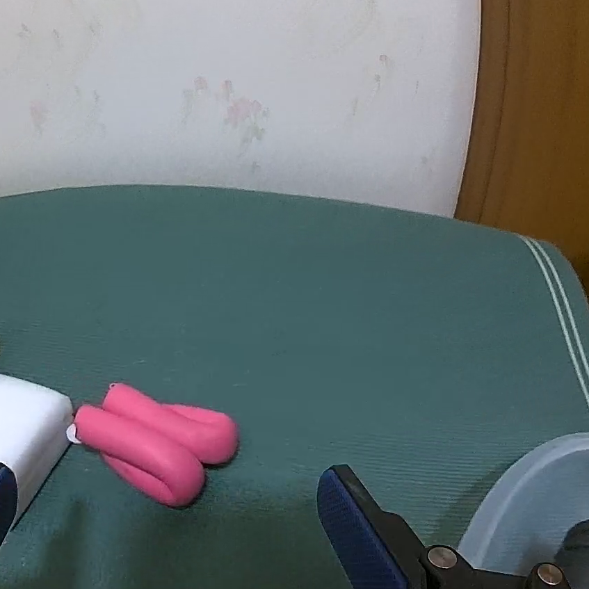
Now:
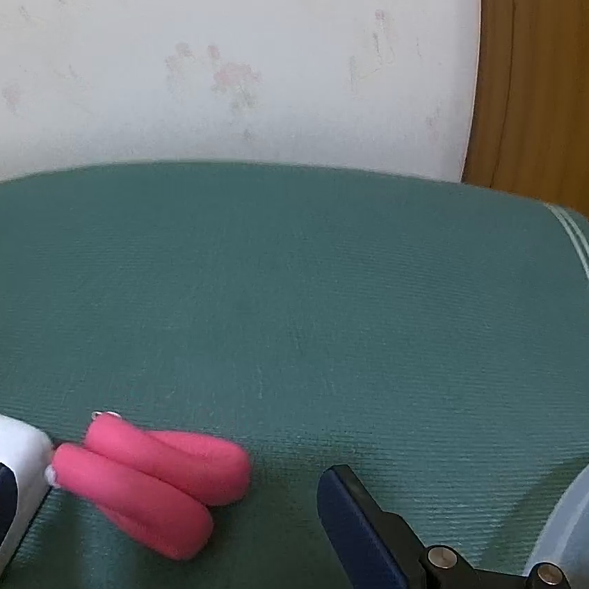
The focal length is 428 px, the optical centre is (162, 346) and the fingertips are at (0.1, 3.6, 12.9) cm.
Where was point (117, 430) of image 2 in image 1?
[129, 397]
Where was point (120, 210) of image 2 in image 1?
[136, 225]
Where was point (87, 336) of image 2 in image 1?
[104, 327]
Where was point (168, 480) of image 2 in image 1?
[171, 437]
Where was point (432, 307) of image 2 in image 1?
[409, 319]
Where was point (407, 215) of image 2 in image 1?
[389, 242]
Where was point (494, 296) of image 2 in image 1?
[466, 313]
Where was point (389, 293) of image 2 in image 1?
[370, 307]
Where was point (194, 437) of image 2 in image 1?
[192, 408]
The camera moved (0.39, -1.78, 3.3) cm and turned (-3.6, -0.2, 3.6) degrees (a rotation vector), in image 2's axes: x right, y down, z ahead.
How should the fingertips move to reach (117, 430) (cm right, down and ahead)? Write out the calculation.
In image 1: (129, 397)
Lens distortion: small
Without the rotation = (129, 397) rotated by (3.6, 0.2, -3.6) degrees = (133, 372)
Parallax in y = 372 - 430 = -58 px
Pixels from centre = 372 - 346 = 26 px
Depth = (focal length * move down - pixels from centre * move ahead) / parallax = (428 * (-1.78) - 26 * 3.3) / (-58) = (-761.84 - 85.8) / (-58) = -847.64 / (-58) = 14.6 cm
Right of the camera = (x - centre x) * depth / focal length = (117 - 162) * 14.6 / 428 = -1.5 cm
Down from the camera = (y - centre y) * depth / focal length = (430 - 346) * 14.6 / 428 = 2.9 cm
From the fingertips = (right, down, depth) - fingertips = (-1.5, 2.9, 14.6) - (0.1, 3.6, 12.9) = (-1.6, -0.7, 1.7) cm
Would closing now pinch that exact spot? no
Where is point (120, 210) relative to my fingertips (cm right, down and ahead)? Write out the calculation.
In image 1: (136, 225)
Lens distortion: too large to triangulate
Depth by eye ~ 25.0 cm
Right of the camera ~ -2.6 cm
Down from the camera ~ -8.3 cm
From the fingertips = (right, down, depth) - fingertips = (-2.6, -8.3, 25.0) - (0.1, 3.6, 12.9) = (-2.7, -11.9, 12.1) cm
Would closing now pinch that exact spot? no
